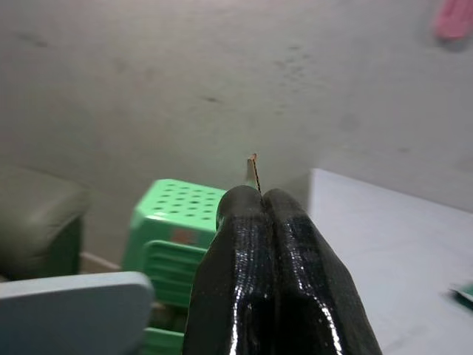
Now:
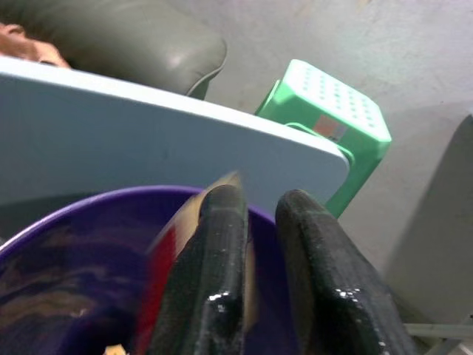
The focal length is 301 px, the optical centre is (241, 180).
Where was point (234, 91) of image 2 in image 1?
[131, 211]
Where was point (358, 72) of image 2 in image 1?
[222, 171]
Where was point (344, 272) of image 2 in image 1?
on the gripper
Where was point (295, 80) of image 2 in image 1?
[148, 203]
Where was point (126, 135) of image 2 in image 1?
out of view
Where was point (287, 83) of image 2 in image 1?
[140, 209]
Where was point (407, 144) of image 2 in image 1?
hidden
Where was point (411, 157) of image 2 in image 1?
hidden
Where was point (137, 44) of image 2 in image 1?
out of view
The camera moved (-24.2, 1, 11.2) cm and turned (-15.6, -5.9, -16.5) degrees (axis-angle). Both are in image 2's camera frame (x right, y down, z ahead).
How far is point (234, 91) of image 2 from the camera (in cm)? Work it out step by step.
Match in image 1: (131, 211)
Lens distortion: small
Corrected for the turn = (131, 211) rotated by (15.6, 5.9, 16.5) degrees = (170, 102)
Parallax in x = 170 - 234 = -64 px
Pixels from centre = 170 - 241 = -71 px
Depth = (focal length × move right - pixels from centre × move ahead) / parallax = (301 × (-24.2) - (-71) × 11.2) / (-64) = (-7284.2 - (-795.2)) / (-64) = -6489 / (-64) = 101.4 cm
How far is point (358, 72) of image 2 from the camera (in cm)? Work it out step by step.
Match in image 1: (222, 171)
Lens distortion: small
Corrected for the turn = (222, 171) rotated by (15.6, 5.9, 16.5) degrees = (268, 87)
Parallax in x = 268 - 358 = -90 px
Pixels from centre = 268 - 241 = 27 px
Depth = (focal length × move right - pixels from centre × move ahead) / parallax = (301 × (-24.2) - 27 × 11.2) / (-90) = (-7284.2 - 302.4) / (-90) = -7586.6 / (-90) = 84.3 cm
